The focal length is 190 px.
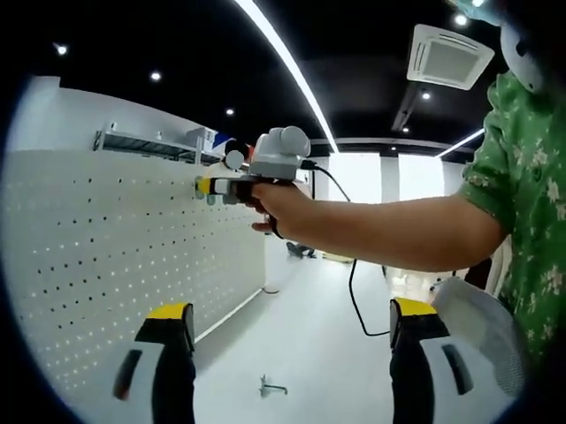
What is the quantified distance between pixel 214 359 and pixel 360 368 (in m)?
0.278

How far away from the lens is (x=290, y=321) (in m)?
0.420

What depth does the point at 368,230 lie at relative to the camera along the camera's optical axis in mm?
186

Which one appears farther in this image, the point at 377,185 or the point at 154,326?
the point at 377,185

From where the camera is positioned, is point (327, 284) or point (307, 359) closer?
point (307, 359)

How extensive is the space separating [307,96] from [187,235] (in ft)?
8.758

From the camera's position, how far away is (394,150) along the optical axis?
4.897 metres

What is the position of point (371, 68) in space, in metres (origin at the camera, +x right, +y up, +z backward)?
(1.193, 2.139, -1.848)

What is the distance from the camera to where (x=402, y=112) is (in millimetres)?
2851

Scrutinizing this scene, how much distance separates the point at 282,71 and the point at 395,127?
3.067 m

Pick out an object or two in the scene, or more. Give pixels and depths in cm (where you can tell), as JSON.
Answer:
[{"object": "small loose hook", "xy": [266, 387]}, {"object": "white tabletop", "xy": [301, 344], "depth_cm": 33.5}]

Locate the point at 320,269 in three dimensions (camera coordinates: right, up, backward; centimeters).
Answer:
(14.0, -23.3, -79.6)

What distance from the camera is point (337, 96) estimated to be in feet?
9.339

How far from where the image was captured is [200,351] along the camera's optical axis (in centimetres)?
27.9

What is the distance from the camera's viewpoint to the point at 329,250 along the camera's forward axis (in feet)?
0.708

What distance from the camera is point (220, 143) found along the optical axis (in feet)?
11.378

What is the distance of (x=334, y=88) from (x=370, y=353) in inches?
136.08

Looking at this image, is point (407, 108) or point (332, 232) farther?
point (407, 108)
